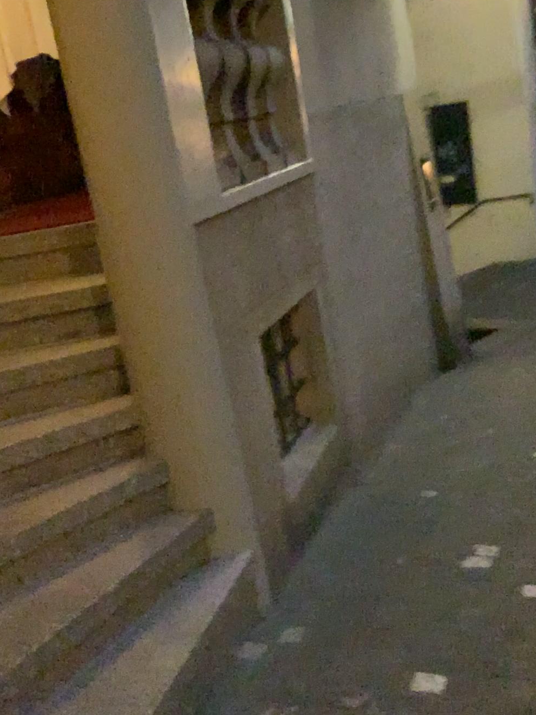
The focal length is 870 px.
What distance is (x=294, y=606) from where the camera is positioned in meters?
3.04

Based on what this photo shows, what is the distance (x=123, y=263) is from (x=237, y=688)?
131cm

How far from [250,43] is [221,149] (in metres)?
0.68

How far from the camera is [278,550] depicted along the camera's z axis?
3118 mm

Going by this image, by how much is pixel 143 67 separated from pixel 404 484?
2.44 meters

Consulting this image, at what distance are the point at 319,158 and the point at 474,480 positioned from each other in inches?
66.5

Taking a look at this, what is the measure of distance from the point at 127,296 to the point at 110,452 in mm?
532

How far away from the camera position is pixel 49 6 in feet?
8.09

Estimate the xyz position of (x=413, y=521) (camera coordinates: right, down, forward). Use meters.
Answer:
(0.62, 0.70, 3.71)

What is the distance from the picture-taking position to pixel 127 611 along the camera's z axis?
260cm

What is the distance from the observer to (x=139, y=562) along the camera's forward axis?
8.60ft

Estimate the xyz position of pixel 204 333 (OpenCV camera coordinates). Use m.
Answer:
(-0.20, -0.08, 2.74)

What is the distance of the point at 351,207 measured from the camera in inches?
181

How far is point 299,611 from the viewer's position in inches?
118

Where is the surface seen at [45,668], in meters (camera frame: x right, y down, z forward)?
(-0.58, 0.81, 2.31)

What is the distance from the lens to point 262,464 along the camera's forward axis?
3048 mm

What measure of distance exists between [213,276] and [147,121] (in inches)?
21.4

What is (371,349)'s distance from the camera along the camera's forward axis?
4834mm
